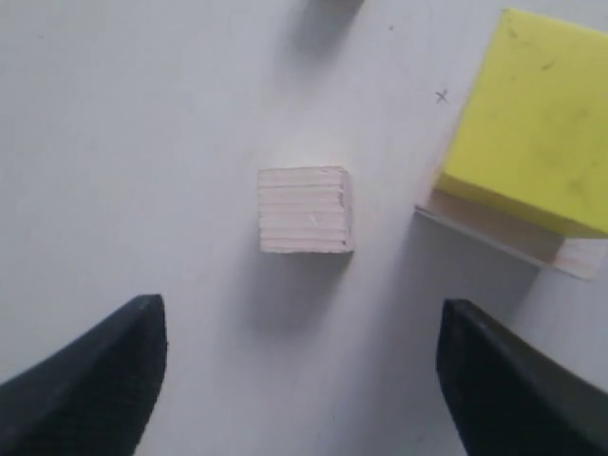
(1) When rendering a z-buffer whose values increase with distance from the camera, which has the smaller value, the yellow cube near (526,157) or the smallest cube near (305,203)?
Solution: the yellow cube
(2) If the smallest cube near (305,203) were shoved sideways into the yellow cube near (526,157), which side of the smallest cube near (305,203) would take the hit, right or left, as the camera sees it?
Solution: right
(3) Assuming identical actual sizes, which would cover more pixels: the smallest cube near (305,203) or the yellow cube near (526,157)?
Solution: the yellow cube
(4) Sweeping your eyes right to left across the picture, which one do you see second, the yellow cube near (526,157) or the smallest cube near (305,203)?
Solution: the smallest cube
